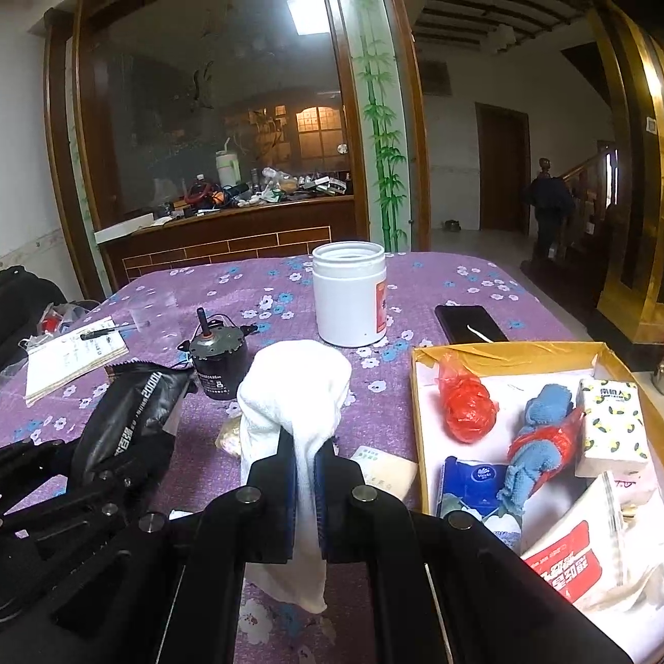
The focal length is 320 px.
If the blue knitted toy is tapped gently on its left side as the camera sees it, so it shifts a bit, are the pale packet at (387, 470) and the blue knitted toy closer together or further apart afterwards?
further apart
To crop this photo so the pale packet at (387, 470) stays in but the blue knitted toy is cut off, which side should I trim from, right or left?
right
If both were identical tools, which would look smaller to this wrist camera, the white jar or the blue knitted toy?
the white jar
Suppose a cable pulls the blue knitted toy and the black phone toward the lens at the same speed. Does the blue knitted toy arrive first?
yes
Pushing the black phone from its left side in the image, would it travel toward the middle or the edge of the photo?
the edge
